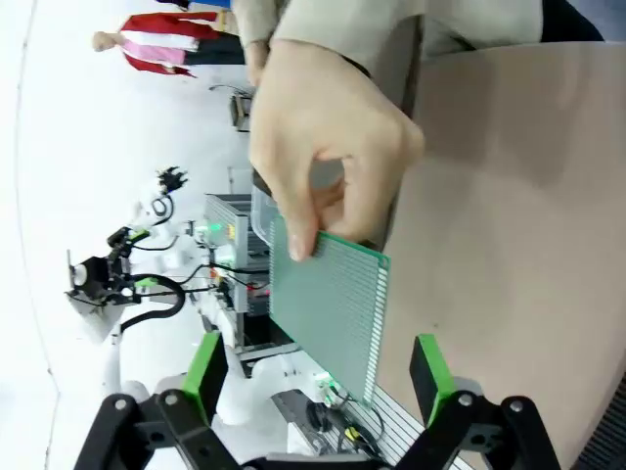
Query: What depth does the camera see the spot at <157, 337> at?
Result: 3097mm
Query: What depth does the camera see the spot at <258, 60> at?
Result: 543mm
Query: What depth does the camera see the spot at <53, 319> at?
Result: 2565mm
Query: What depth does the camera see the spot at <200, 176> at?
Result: 3004mm
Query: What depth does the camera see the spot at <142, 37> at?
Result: 1731mm
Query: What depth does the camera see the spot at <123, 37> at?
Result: 1721mm
